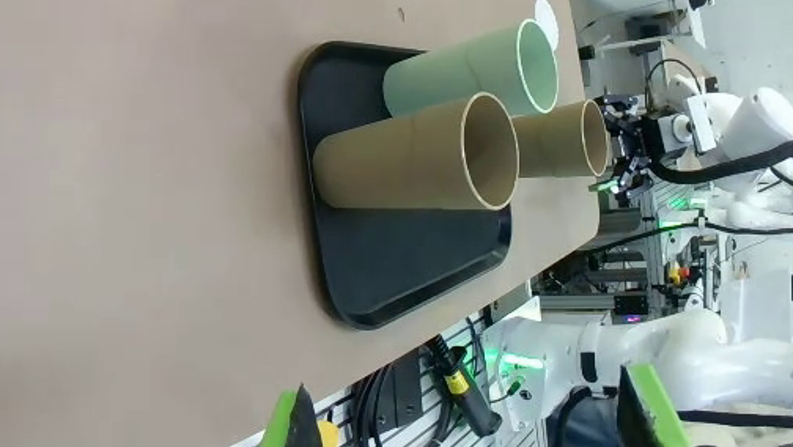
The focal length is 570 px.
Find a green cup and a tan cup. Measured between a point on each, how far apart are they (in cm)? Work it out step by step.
Green cup: pixel (508, 63), depth ≈ 47.7 cm
Tan cup: pixel (446, 155), depth ≈ 38.7 cm
Difference across the image ≈ 9.6 cm
Depth difference = 47.7 - 38.7 = 9.0 cm
Distance = √(difference across the image² + depth difference²) = √(9.6² + 9.0²) = 13.2 cm
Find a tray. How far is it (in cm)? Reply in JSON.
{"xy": [386, 263], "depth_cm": 54.8}
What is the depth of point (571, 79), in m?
1.046
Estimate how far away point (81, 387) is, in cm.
28.5
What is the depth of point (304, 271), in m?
0.460
